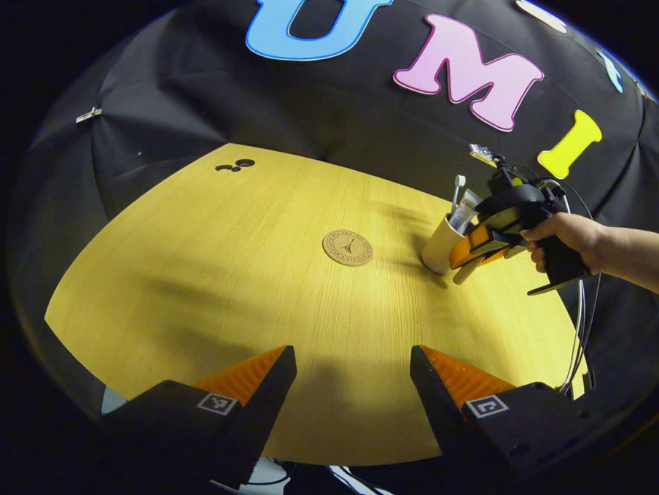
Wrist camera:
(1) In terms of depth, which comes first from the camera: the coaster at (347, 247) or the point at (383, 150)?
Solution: coaster at (347, 247)
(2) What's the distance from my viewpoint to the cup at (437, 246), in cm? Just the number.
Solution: 36.9
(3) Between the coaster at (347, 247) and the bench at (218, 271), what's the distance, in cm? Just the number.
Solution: 20.9
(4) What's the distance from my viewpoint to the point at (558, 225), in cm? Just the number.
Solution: 17.0
